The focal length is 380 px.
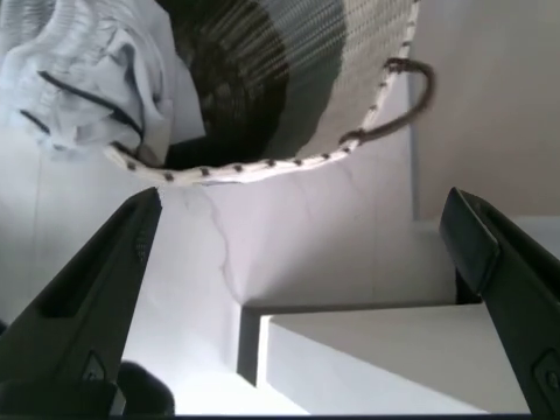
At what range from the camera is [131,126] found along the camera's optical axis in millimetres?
315

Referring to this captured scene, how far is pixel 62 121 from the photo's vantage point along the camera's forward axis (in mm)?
300

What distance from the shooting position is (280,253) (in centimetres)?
91.1

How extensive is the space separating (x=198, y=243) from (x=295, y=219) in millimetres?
254

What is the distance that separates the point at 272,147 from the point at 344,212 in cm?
38.9

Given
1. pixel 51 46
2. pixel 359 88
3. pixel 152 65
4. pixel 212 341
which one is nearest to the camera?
pixel 51 46

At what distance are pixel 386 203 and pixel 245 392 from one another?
2.083 feet

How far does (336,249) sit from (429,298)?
1.381 feet

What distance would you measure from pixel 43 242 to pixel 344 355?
0.554 metres

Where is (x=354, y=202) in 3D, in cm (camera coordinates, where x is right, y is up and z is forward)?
(20.2, 2.1, 103.8)

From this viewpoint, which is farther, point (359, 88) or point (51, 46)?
point (359, 88)

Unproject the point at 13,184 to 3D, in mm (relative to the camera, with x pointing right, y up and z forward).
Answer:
(-462, 44, 639)

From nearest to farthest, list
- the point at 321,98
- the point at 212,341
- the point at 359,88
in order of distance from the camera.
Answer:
the point at 359,88 < the point at 321,98 < the point at 212,341

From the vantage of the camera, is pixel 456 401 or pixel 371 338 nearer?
pixel 456 401

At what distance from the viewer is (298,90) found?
0.713 metres

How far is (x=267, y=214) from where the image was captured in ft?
2.938

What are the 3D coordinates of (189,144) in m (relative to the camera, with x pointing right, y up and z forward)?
(-0.187, 0.136, 0.776)

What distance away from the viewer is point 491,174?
99.2 cm

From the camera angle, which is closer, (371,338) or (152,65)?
(152,65)

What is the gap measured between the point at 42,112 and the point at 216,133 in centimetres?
51.2

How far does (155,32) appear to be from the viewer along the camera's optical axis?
0.330 meters

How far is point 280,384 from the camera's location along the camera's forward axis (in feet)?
2.335

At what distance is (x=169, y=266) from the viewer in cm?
77.5
